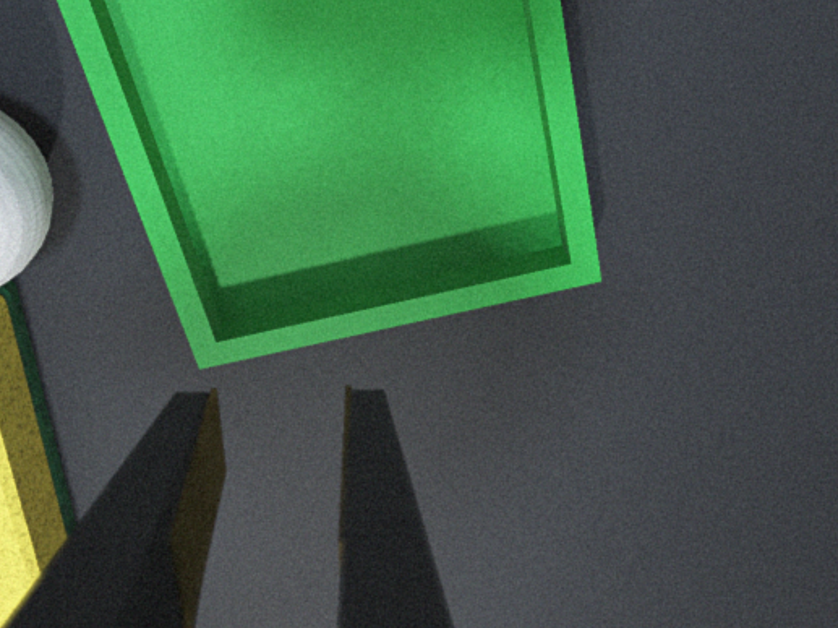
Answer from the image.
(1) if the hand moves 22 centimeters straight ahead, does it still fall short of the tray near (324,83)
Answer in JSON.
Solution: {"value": false}
